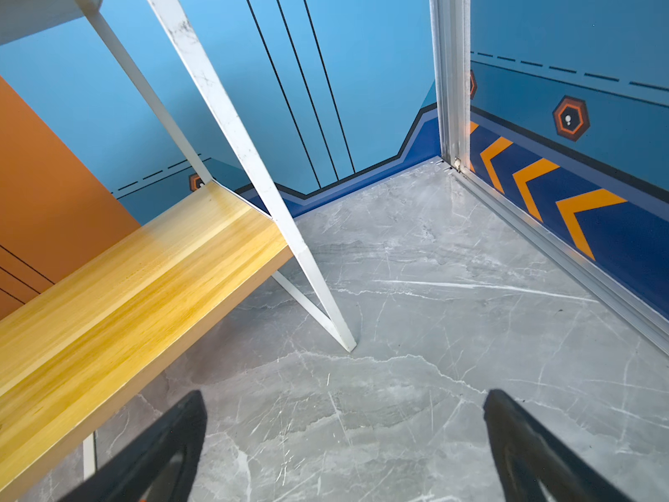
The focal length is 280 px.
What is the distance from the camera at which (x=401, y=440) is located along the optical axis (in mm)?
248

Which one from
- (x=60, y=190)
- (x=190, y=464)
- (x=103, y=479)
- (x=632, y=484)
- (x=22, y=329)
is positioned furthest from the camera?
(x=60, y=190)

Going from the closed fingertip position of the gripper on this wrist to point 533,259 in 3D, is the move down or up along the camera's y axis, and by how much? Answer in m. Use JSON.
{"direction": "up", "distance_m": 0.038}

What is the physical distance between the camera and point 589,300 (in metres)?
0.270

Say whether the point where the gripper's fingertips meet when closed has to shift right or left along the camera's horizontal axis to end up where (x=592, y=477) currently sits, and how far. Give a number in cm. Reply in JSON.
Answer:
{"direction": "right", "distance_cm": 5.2}

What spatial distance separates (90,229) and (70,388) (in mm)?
409

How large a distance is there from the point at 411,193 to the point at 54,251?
0.629 meters

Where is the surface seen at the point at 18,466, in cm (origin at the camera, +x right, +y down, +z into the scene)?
(-17.7, 11.3, 16.8)

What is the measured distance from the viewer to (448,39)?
0.421 meters

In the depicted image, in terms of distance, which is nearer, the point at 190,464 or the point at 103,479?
the point at 103,479

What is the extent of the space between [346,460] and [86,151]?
0.527m

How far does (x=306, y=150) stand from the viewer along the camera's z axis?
503mm

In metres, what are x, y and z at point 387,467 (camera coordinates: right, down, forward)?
(0.045, 0.169, 0.239)

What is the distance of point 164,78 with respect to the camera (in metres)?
0.401

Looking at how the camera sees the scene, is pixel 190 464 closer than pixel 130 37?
Yes

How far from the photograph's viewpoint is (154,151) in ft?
1.487

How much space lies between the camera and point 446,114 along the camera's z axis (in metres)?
0.496

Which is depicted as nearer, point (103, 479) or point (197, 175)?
point (103, 479)

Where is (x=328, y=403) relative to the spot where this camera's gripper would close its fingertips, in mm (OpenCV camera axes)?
(-8, 96, 194)

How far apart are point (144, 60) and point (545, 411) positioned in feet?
1.916

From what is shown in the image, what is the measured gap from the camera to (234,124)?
0.156m

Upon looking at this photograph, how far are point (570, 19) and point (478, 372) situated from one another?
1.106ft

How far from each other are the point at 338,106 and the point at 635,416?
487mm

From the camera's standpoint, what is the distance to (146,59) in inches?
15.11

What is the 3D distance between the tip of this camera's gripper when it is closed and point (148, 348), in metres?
0.164

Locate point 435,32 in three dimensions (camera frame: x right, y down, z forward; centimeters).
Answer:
(16.1, -32.3, 42.8)

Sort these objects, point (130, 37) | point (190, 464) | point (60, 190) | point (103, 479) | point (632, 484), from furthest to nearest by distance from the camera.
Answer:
point (60, 190), point (130, 37), point (632, 484), point (190, 464), point (103, 479)
